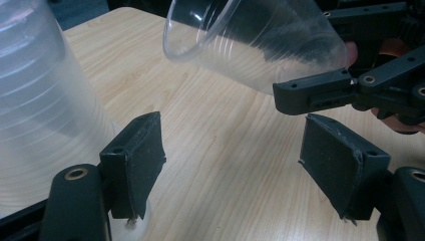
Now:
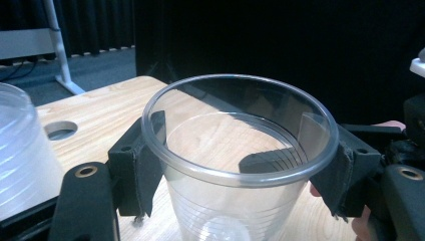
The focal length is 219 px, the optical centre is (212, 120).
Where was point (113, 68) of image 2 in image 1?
[82, 14]
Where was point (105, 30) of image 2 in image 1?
out of view
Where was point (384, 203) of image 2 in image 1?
on the gripper
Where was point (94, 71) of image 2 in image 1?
[62, 20]
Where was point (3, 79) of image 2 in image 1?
out of view
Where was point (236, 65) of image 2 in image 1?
out of view
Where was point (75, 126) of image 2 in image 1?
hidden
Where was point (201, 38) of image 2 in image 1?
out of view
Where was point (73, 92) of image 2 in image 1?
hidden
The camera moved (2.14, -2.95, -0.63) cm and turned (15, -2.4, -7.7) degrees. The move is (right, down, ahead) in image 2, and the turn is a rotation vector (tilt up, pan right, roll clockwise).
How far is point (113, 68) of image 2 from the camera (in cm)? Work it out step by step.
Same point in image 1: (82, 14)
Lens distortion: small
Corrected for the turn = (82, 14) rotated by (-15, 2.4, 7.7) degrees = (115, 66)
Shift in x = 115 - 113 = 2 px, too small to triangulate
Depth by eye ≈ 192.9 cm
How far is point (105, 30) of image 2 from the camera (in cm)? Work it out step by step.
Same point in image 1: out of view, so can't triangulate
Depth by eye ≈ 208.1 cm
